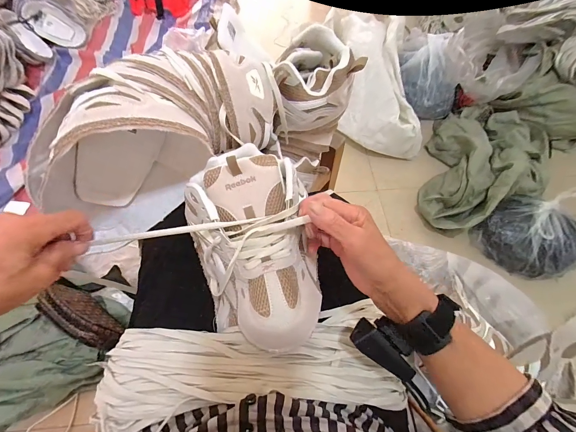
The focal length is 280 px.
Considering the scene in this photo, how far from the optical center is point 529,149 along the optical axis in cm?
97.9

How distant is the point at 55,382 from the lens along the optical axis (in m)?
0.699

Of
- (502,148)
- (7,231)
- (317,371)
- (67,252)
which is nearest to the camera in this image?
(7,231)

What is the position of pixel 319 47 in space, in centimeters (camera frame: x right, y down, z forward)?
(4.8, -26.2, 43.1)

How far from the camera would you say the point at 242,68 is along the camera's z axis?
36.0 cm

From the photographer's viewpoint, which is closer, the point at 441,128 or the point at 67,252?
the point at 67,252

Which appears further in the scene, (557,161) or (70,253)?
(557,161)

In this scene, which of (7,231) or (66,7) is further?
(66,7)

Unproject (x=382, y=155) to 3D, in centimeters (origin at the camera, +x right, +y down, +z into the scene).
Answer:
(37.0, -23.6, 108.2)

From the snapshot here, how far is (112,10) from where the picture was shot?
155.5 cm

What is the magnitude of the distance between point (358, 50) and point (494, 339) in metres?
0.978

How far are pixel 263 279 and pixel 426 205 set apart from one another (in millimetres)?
782

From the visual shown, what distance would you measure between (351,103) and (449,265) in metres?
0.697

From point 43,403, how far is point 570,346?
1.107m

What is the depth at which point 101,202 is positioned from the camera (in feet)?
1.213

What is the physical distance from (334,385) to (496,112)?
1.240m

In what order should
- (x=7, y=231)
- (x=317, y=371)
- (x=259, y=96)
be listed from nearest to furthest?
(x=7, y=231), (x=317, y=371), (x=259, y=96)

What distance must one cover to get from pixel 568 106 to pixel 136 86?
1442 mm

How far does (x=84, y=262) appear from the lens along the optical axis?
82.4 centimetres

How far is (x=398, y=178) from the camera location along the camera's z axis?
41.18 inches

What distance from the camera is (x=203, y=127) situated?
1.105ft

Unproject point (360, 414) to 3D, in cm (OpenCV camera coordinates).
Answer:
(7.9, 21.7, 30.4)

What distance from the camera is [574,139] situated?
1.082 metres
